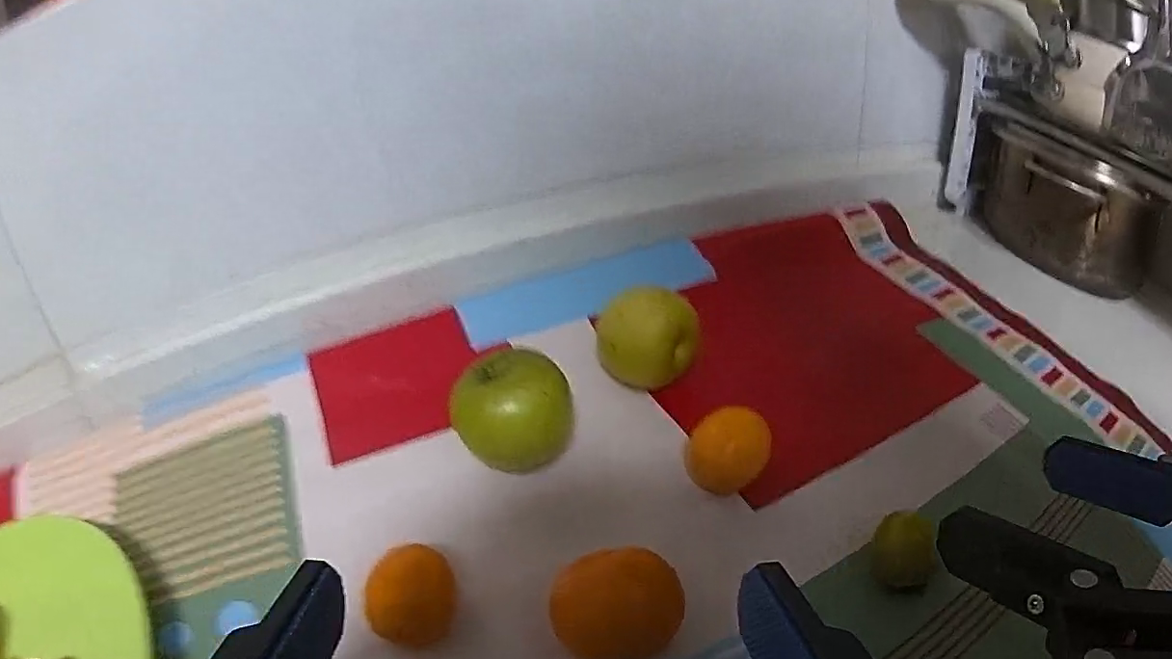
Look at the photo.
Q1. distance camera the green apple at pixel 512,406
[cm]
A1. 22.5 centimeters

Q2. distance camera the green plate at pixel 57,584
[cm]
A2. 19.4 centimeters

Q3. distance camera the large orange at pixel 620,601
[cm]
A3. 16.1 centimeters

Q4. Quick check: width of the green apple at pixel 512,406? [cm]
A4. 4.7 centimeters

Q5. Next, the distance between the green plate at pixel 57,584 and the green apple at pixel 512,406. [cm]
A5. 22.6 centimeters

